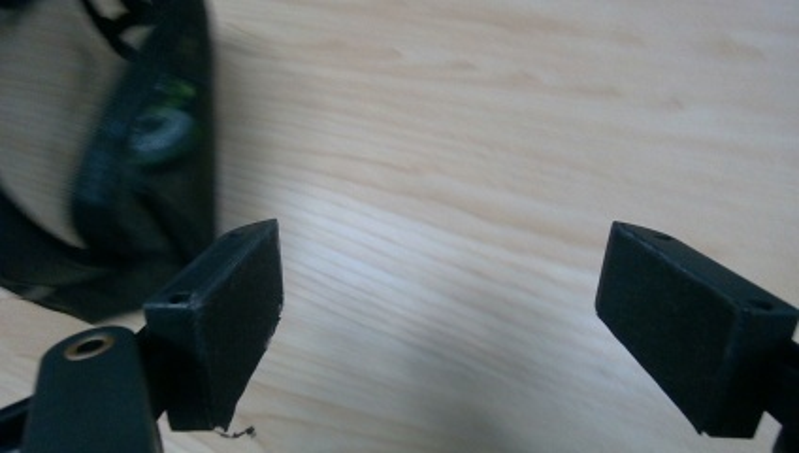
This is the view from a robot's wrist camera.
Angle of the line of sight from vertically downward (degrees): 35°
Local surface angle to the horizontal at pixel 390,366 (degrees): 0°
